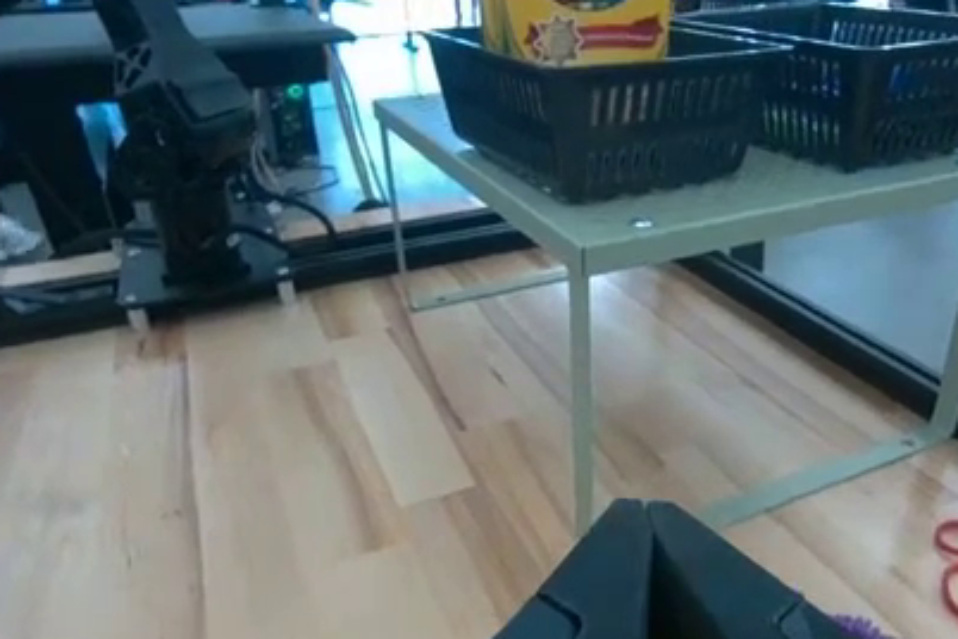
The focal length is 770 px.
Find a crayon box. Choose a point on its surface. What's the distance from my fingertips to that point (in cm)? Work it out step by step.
Where the fingertips would meet: pixel (656, 530), depth ≈ 10.9 cm
Crayon box: pixel (570, 13), depth ≈ 32.5 cm
Forward = object depth − fingertip depth = 32.5 − 10.9 = 21.6 cm
Right of the fingertips ≈ -1.5 cm
Down from the fingertips ≈ -18.2 cm
Total distance = √(forward² + right² + down²) = √(21.6² + (-1.5)² + (-18.2)²) = 28.3 cm
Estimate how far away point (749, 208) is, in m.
0.302
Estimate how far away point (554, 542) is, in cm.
36.3
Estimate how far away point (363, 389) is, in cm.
49.0
